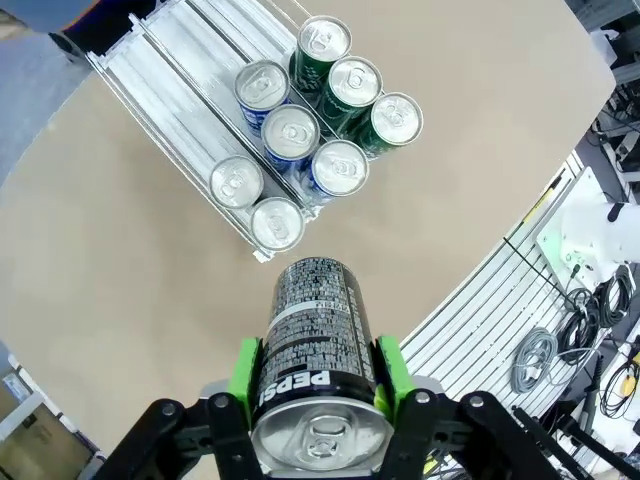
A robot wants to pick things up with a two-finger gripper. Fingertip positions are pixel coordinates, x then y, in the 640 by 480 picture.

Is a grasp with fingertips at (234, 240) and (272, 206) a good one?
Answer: No

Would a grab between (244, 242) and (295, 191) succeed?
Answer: Yes

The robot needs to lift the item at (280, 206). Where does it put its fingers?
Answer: [[237, 223], [278, 183]]

